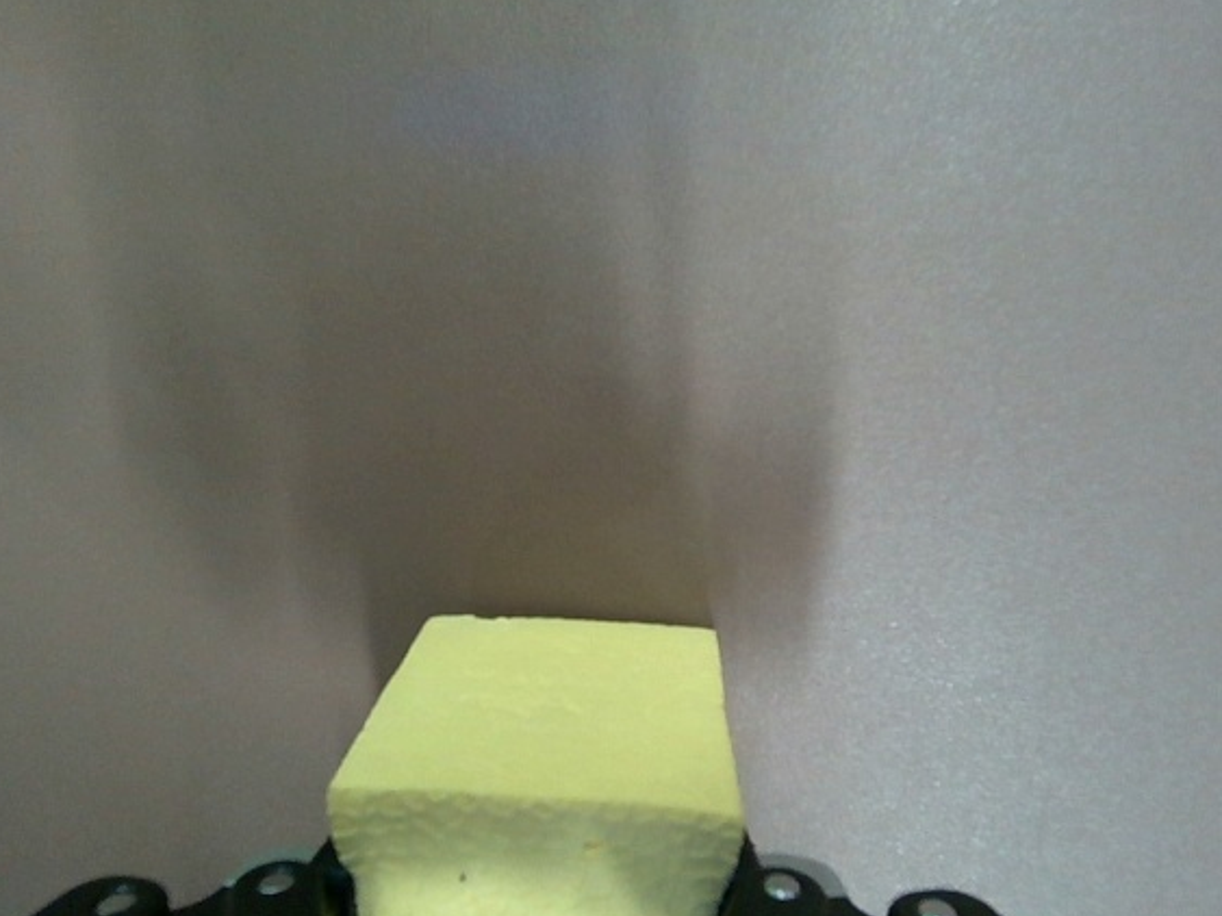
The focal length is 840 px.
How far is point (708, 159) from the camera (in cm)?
15.0
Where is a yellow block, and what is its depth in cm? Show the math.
Position in the image: (539, 819)
Endpoints: (333, 823), (741, 823)
Size in the image = 741 - 333 = 408 px
Physical size ≈ 5.5 cm
Depth = focal length * physical size / size in the image = 840 * 5.5 / 408 = 11.3 cm
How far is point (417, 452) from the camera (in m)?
0.170
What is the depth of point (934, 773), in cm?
17.1
